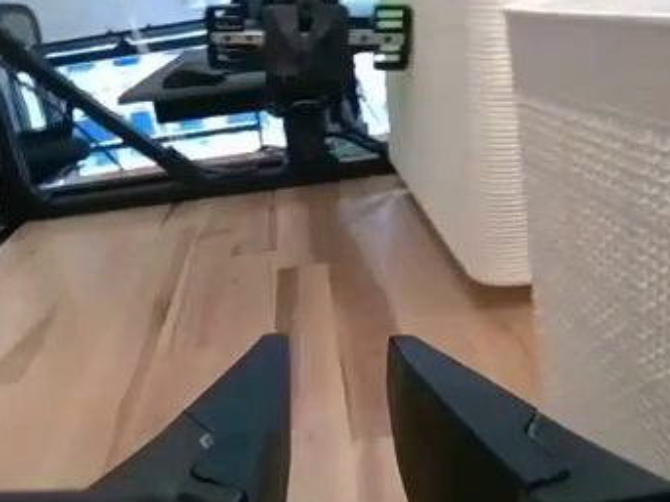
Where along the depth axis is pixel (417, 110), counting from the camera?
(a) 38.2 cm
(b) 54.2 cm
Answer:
b
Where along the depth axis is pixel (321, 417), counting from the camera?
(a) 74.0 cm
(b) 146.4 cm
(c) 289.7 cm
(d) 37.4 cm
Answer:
d
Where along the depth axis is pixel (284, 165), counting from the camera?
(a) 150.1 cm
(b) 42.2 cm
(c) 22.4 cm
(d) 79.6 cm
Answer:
d
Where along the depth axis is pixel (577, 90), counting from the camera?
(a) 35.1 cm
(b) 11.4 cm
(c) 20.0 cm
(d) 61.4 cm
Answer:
c
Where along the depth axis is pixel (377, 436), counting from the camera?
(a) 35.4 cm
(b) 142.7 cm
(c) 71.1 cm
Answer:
a
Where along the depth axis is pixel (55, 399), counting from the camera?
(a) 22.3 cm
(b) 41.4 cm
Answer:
b
